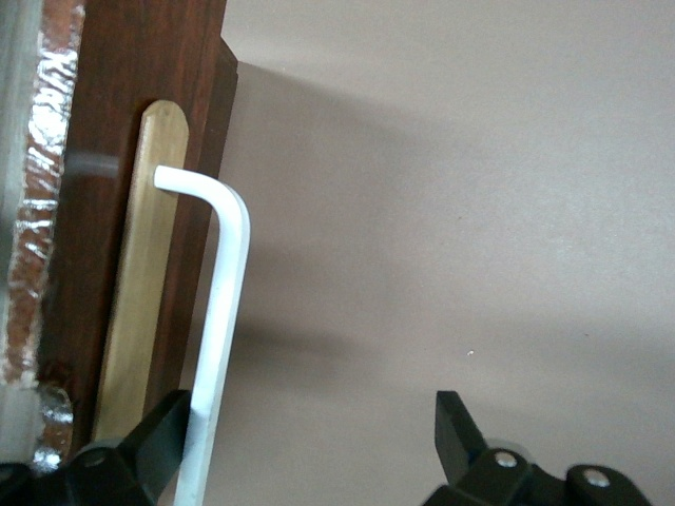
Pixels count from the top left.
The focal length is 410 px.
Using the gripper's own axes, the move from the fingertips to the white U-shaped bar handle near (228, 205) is 1.0 inches left, 3.2 inches up and 1.0 inches back.
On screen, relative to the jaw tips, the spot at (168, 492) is lower.
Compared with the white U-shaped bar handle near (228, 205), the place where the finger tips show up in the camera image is lower.
